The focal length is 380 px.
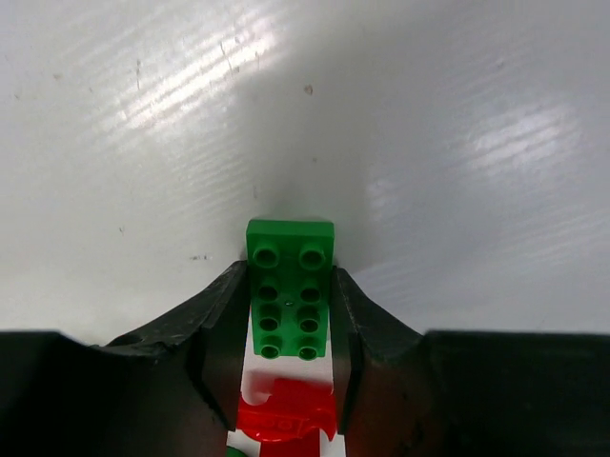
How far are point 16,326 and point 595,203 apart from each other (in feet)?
0.808

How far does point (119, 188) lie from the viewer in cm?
13.4

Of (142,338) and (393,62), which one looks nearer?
(142,338)

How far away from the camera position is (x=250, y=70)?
11.3cm

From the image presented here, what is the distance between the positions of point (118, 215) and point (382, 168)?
3.88 inches

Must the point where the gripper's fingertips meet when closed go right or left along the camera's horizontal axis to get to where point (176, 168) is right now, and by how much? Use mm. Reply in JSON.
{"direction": "left", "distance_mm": 38}

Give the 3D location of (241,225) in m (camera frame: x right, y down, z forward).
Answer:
(-0.024, -0.003, 0.141)

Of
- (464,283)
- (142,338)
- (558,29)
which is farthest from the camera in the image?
(464,283)

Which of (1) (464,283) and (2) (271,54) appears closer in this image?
(2) (271,54)

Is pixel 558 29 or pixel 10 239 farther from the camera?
pixel 10 239

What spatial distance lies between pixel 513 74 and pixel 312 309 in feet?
0.347

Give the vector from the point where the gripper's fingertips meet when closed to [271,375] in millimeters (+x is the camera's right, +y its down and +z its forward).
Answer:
(-11, 54, 34)

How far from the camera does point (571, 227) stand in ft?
0.451

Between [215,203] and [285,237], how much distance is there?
29 mm

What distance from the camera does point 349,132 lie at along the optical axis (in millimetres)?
122

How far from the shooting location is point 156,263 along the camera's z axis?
151 mm

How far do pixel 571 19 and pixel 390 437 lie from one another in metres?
0.119

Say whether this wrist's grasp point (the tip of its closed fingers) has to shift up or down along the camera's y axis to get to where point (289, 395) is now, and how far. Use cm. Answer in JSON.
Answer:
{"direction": "down", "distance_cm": 6.1}

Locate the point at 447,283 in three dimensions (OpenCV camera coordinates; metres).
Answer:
(0.058, 0.021, 0.152)

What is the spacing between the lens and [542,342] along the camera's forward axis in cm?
3.3

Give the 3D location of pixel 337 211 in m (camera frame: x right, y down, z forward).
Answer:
(0.012, -0.007, 0.137)

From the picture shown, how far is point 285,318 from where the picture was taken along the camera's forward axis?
152 millimetres

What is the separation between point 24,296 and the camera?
0.162m

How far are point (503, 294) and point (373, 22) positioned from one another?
11.7cm

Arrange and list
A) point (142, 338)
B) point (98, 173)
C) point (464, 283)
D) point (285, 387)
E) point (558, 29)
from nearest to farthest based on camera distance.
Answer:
point (142, 338), point (558, 29), point (98, 173), point (464, 283), point (285, 387)

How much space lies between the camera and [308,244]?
13.3cm

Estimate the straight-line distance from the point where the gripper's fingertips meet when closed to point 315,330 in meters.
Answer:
0.025
